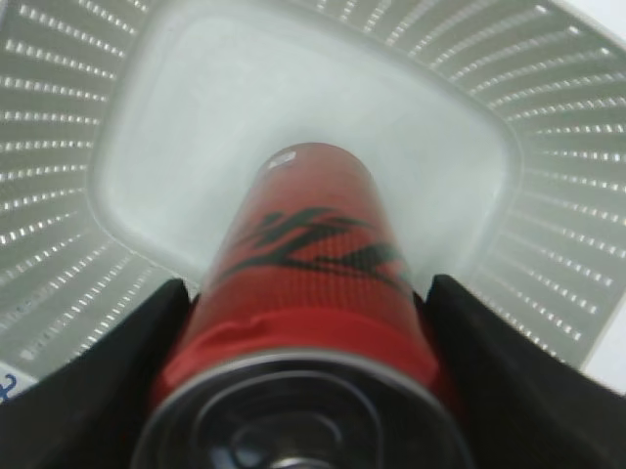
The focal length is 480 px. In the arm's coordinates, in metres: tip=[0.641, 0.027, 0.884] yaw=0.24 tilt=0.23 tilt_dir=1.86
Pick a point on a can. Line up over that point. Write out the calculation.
Can: at (318, 254)
Going straight down, the gripper lands at: (310, 317)
Gap right in the image ≈ 0.002 m
Gap up in the image ≈ 0.024 m
Image right, in the arm's axes = (cos(yaw), sin(yaw)) = (cos(0.24), sin(0.24)) = (0.971, 0.238)
Image up, in the arm's axes = (-sin(yaw), cos(yaw)) = (-0.238, 0.971)
Move = gap right × image right + gap up × image up = 0.002 × (0.971, 0.238) + 0.024 × (-0.238, 0.971) = (-0.004, 0.024) m
Target = tip + move = (0.641, 0.027) + (-0.004, 0.024) = (0.637, 0.051) m
Distance to move = √((-0.004)² + 0.024²) = 0.024 m
Lined up already (within 0.02 m)? 0.024 ≥ 0.02, so no
